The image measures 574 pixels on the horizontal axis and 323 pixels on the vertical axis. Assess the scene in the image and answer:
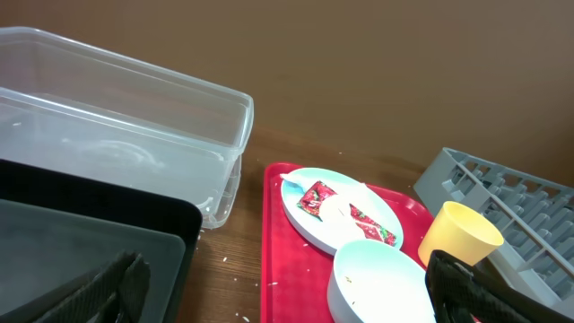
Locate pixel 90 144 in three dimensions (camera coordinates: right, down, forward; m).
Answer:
(-0.221, -0.020, 0.320)

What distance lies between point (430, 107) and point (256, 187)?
0.43 meters

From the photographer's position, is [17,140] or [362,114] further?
[362,114]

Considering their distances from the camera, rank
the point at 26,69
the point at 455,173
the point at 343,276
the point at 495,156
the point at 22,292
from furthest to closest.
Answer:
the point at 495,156 > the point at 455,173 > the point at 26,69 > the point at 343,276 > the point at 22,292

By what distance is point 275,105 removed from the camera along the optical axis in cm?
60.6

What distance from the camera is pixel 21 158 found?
0.31 metres

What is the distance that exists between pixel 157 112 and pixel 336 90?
1.124 feet

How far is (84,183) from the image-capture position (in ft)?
0.90

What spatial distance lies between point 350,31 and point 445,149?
29.0 centimetres

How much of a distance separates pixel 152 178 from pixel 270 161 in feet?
0.68

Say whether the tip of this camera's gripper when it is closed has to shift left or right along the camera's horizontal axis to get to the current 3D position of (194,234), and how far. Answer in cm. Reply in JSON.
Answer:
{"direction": "left", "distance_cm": 9.2}

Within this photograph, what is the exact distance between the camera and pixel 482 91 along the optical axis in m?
0.61

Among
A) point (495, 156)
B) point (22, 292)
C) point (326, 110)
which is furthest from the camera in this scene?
point (495, 156)

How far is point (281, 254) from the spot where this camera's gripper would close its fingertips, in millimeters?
246

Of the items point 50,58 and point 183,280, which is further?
point 50,58

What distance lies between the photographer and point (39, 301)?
61 mm

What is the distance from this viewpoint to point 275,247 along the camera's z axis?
337 mm

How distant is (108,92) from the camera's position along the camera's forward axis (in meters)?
0.43

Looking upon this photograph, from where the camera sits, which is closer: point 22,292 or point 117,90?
point 22,292

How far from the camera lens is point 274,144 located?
56.9 centimetres

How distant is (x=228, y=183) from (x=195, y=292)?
15.4 cm

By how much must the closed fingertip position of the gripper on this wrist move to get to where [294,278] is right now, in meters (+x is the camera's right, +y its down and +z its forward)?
(0.007, 0.090, 0.212)

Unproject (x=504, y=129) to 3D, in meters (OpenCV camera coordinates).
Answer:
(0.496, -0.074, 0.662)

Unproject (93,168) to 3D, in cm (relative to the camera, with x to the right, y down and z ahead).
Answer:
(-22.5, 0.7, 33.3)

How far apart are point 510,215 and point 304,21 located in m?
0.45

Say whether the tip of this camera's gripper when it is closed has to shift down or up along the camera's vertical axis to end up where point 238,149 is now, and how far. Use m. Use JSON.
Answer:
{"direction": "up", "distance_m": 0.046}

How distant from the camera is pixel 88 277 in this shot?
7.2 centimetres
